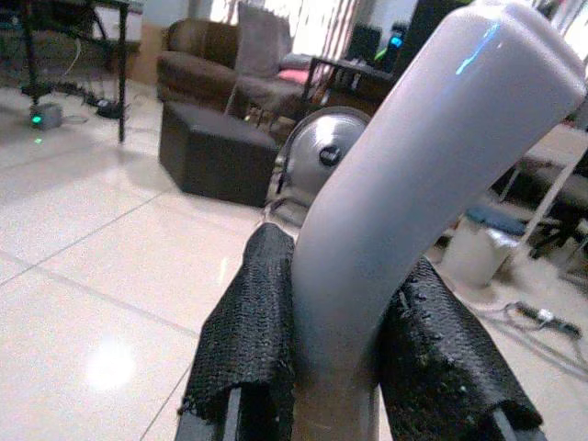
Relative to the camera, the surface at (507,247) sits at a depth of 1327 millimetres.
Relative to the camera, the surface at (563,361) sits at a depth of 1177 millimetres.
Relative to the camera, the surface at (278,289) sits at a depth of 66 millimetres.
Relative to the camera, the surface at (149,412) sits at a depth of 709 millimetres.
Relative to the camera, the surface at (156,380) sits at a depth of 766 millimetres.
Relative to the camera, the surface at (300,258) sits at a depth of 71 millimetres.
